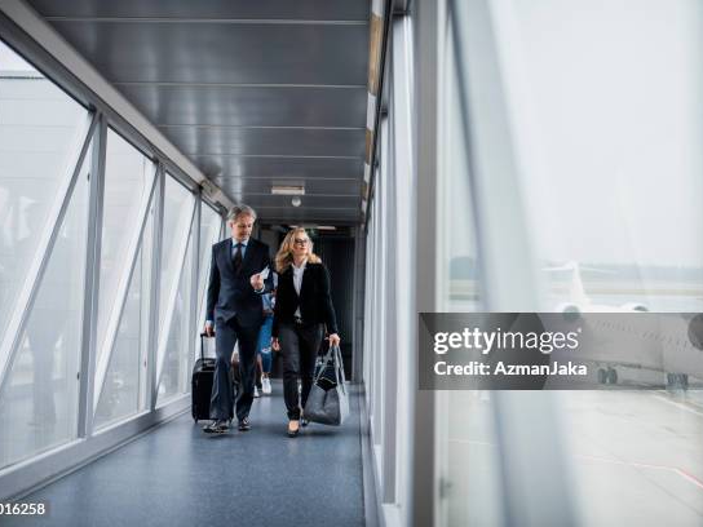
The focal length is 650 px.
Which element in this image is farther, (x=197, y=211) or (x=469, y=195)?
(x=197, y=211)

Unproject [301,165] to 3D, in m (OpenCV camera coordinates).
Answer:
(-0.49, -0.95, 6.34)

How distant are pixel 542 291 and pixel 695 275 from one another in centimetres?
28

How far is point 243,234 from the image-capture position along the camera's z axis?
4886mm

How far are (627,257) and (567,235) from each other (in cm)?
13

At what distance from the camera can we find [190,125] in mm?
5078

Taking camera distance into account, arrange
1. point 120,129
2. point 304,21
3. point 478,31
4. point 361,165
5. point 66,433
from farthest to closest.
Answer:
point 361,165 → point 120,129 → point 66,433 → point 304,21 → point 478,31

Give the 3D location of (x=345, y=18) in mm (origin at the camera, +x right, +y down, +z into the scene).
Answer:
(-29, -1201, 3193)

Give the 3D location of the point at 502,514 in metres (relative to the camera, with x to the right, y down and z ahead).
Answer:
(0.23, 0.39, 1.00)

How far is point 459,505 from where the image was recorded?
1352 mm

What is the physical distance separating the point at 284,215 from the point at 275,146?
158 inches

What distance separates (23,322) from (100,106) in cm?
156

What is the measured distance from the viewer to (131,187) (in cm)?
510

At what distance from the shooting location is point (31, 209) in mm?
3496

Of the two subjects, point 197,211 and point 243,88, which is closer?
point 243,88

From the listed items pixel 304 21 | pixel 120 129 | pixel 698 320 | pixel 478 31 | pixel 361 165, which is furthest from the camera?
pixel 361 165

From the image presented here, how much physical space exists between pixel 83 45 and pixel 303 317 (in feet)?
7.73

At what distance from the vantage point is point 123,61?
3.75 m

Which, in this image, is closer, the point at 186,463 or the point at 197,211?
the point at 186,463

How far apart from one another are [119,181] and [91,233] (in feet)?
2.51

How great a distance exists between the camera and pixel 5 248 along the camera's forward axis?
3.22m

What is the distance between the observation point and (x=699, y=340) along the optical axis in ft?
1.84

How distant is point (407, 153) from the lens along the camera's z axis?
2.46 metres
